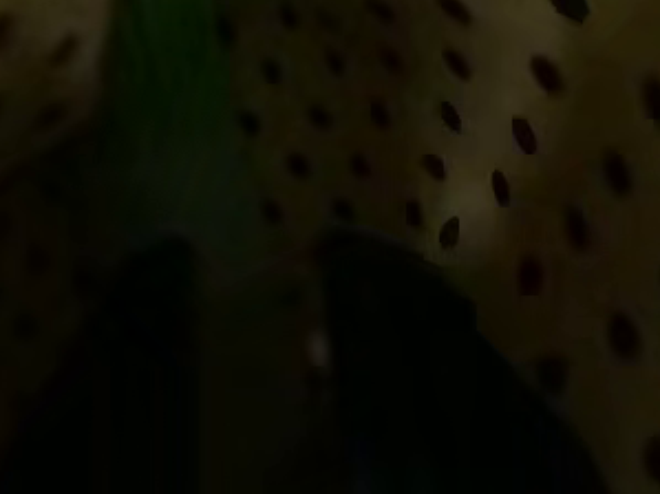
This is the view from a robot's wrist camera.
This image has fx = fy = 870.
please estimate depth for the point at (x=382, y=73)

11.0cm

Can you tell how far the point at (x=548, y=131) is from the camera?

8.8cm

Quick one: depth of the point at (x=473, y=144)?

10.2cm

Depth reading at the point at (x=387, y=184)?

11.5cm

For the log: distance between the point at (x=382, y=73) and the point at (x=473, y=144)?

1.6cm

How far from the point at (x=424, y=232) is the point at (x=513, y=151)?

2.1cm

